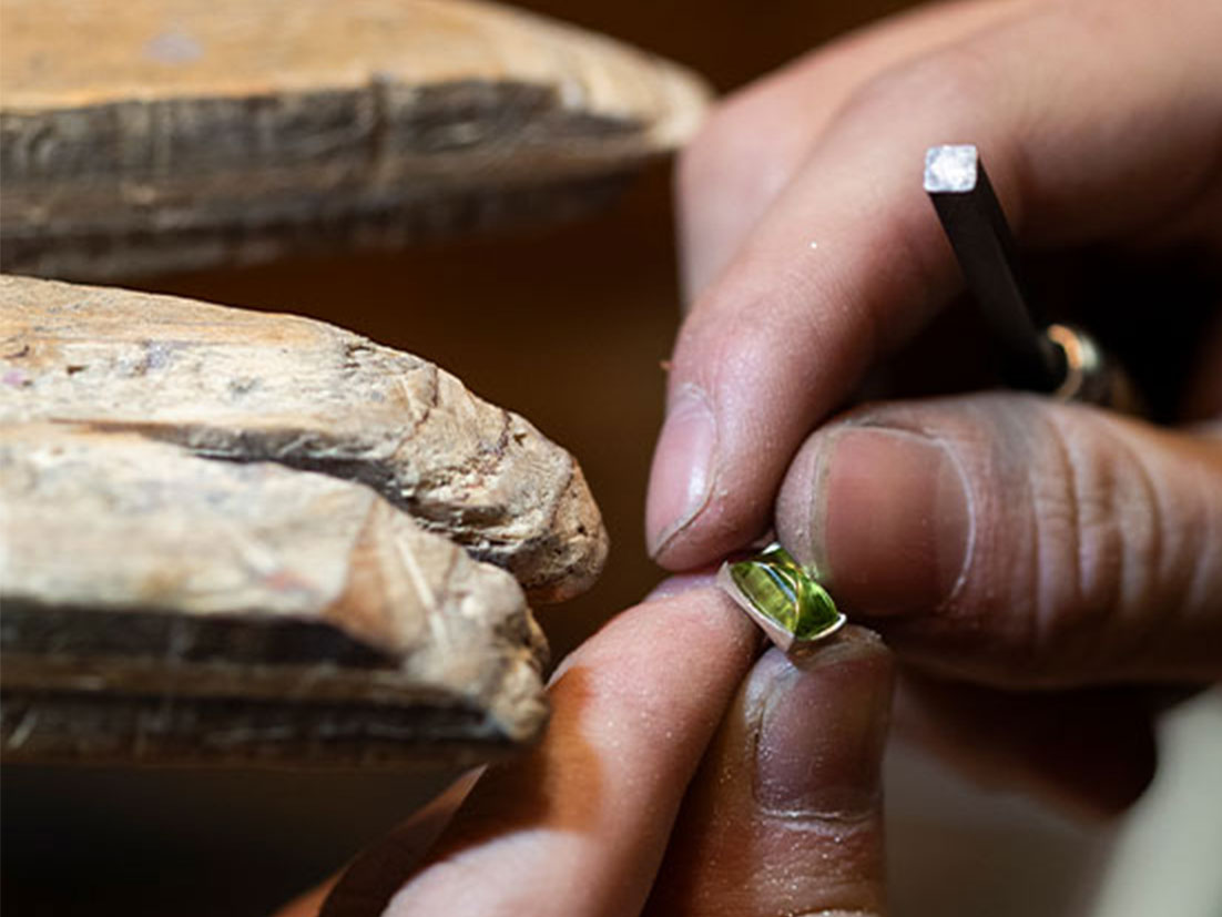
Judging by the image, how wide do you think the jeweler's tool is (centimeters)? Format: JSON
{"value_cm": 0.5}
Can you tell how far the green gemstone located at 786,593 is from the camera (centimeters)? Format: JSON
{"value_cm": 19.2}
